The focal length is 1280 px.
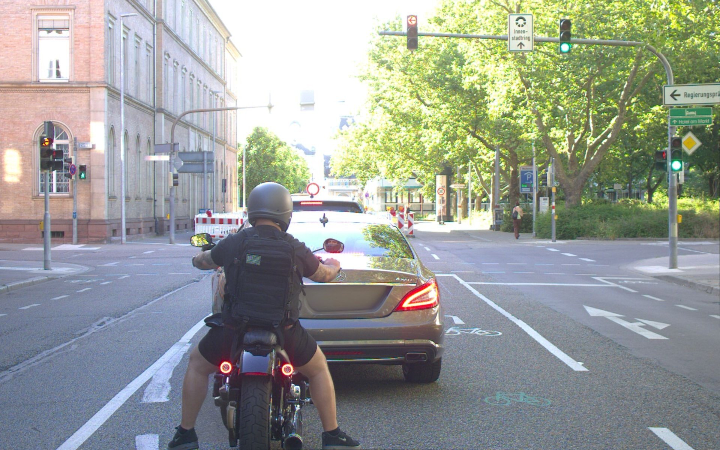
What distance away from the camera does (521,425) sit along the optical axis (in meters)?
8.84

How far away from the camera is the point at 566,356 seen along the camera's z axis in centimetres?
1299

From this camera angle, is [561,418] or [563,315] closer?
[561,418]

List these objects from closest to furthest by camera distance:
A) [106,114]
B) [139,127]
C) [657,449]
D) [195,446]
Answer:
[195,446] → [657,449] → [106,114] → [139,127]

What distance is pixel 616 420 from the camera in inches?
363

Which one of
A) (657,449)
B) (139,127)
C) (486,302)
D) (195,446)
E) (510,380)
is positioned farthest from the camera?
(139,127)

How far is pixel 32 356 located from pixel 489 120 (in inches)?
2274

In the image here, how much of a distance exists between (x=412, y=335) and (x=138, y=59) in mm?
45835

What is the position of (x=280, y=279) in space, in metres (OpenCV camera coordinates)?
(-0.42, 0.32, 7.06)

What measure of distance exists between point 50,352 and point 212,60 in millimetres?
63702

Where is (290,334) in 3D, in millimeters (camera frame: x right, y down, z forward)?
(-375, 637, 7206)

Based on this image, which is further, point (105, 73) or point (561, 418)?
point (105, 73)

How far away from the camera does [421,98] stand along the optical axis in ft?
261

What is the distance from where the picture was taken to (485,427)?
348 inches

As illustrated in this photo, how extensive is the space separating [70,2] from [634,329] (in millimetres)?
36557

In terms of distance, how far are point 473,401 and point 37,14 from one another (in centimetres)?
4142

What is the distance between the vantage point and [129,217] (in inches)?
2013

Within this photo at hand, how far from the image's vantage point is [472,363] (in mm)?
12309

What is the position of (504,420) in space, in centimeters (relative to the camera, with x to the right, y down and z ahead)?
(104, 141, 912)

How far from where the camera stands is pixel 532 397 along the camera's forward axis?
1018cm

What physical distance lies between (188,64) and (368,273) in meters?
57.7

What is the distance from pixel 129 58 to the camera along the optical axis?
168 ft

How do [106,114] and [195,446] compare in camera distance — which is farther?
[106,114]
